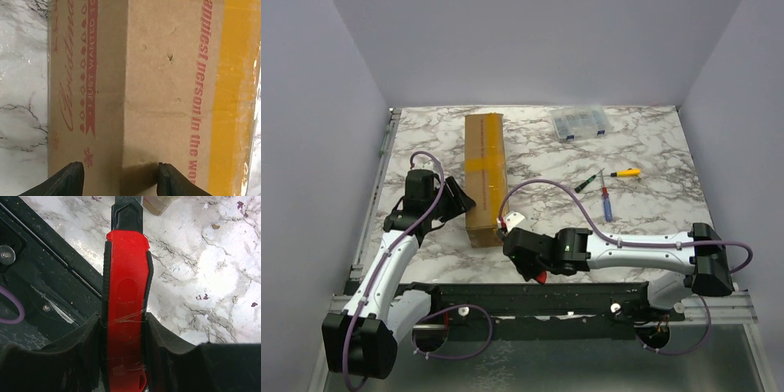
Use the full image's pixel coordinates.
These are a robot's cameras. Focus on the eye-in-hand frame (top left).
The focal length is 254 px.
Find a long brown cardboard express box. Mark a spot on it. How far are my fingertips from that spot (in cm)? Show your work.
Where the fingertips would meet: pixel (120, 168), depth ≈ 14.9 cm
Long brown cardboard express box: pixel (169, 94), depth ≈ 14.4 cm
Ahead = object depth − fingertip depth = 14.4 − 14.9 = -0.5 cm
Right of the fingertips ≈ 2.8 cm
Down from the fingertips ≈ -4.2 cm
Straight-line distance = √(ahead² + right² + down²) = √((-0.5)² + 2.8² + (-4.2)²) = 5.1 cm
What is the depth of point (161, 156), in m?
0.15
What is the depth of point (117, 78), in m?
0.13
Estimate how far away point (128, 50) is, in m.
0.13
